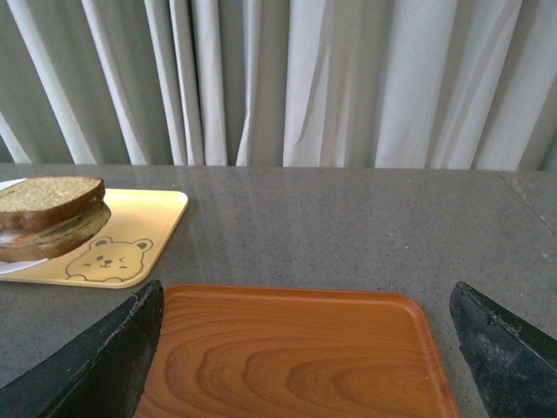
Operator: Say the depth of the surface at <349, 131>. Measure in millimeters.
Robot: 647 millimeters
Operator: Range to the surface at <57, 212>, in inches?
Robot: 15.0 inches
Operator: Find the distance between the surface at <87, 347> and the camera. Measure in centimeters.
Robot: 7.0 centimeters
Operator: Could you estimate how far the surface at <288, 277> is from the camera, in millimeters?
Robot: 441 millimeters
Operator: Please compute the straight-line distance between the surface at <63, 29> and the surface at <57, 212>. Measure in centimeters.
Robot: 41.7 centimeters
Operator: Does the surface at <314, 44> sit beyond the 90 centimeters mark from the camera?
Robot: no
